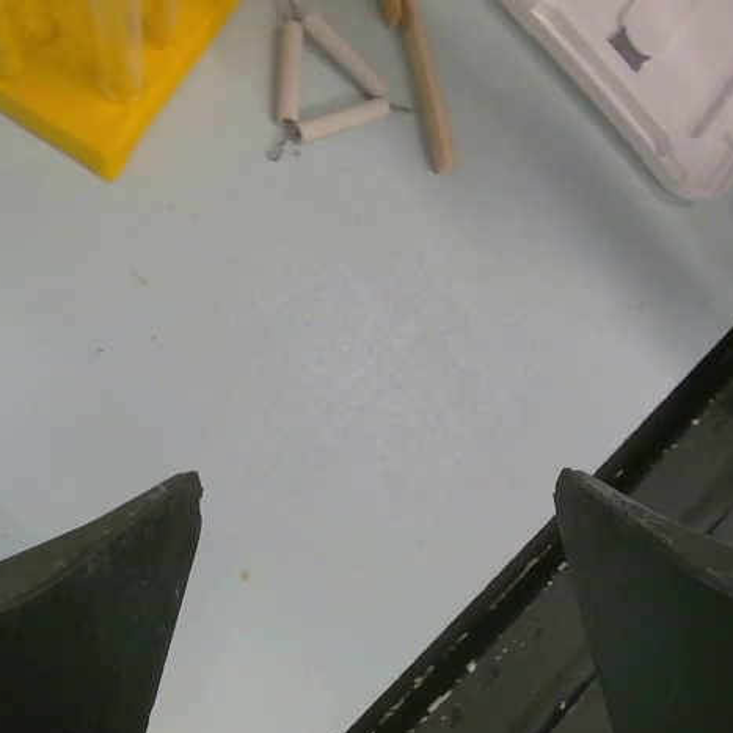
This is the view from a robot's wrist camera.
What's the along-axis gap between the gripper tips and the white lid at (688, 77) in centimeters?
around 34.5 cm
what's the side-to-side gap from the fingers to the white lid at (688, 77)
I need it in centimeters.
right by 21.4 cm
The yellow holed rack at (85, 71) left of the gripper? Yes or no?
yes
Depth of the yellow holed rack at (85, 71) from the viewer in centimeters?
around 27.6 cm
